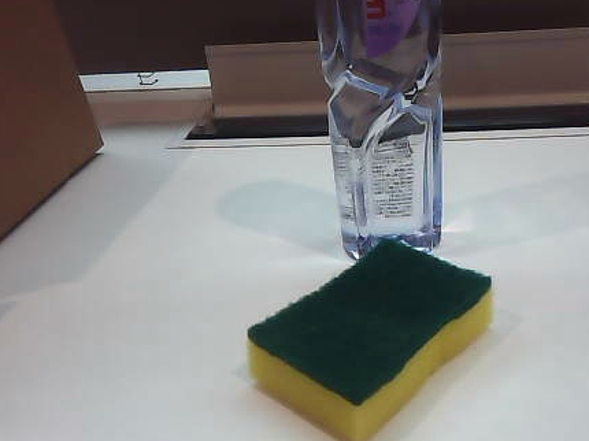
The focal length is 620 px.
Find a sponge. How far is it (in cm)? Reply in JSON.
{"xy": [370, 334], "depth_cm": 28.2}
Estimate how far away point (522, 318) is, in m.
0.33
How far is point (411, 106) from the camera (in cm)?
31.8
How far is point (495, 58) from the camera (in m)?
0.58
